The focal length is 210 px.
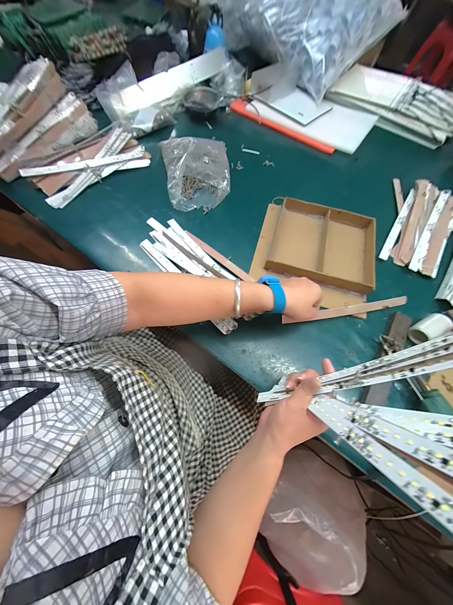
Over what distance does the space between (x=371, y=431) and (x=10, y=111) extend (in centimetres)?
92.5

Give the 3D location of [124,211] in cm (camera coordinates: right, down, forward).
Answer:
(-25.5, -22.8, 52.0)

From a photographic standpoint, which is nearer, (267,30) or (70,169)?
(70,169)

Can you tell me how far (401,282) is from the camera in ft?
1.557

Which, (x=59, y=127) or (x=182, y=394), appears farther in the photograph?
(x=59, y=127)

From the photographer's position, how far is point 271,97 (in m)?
0.744

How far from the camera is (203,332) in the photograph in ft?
1.307

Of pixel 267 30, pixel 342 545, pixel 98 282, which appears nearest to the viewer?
pixel 98 282

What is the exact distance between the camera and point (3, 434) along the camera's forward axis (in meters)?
0.126

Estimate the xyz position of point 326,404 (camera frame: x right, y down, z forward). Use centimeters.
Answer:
(12.6, 12.9, 26.3)

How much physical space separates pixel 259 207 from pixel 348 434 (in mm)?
506

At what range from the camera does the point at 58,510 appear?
0.434 feet

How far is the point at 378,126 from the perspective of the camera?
0.705 metres

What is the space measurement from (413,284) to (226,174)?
0.532m

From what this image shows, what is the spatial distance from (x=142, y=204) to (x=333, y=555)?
938 millimetres

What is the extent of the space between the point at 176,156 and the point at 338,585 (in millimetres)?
1043

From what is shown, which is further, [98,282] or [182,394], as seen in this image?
[182,394]

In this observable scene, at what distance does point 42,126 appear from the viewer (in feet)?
1.766

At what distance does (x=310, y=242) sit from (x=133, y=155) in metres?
0.535

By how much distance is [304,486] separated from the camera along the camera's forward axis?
1.779ft

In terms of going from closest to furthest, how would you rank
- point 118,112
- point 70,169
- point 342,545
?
1. point 342,545
2. point 70,169
3. point 118,112

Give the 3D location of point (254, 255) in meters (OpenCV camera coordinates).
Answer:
(0.064, -0.108, 0.476)

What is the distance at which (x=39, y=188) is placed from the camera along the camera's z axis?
514 millimetres
